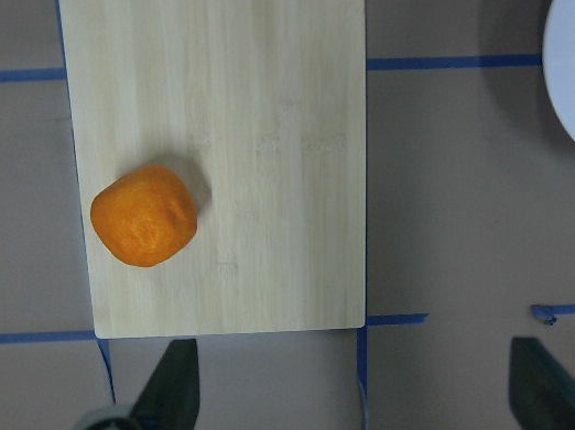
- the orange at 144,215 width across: 2.5 inches.
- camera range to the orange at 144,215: 13.2 inches.
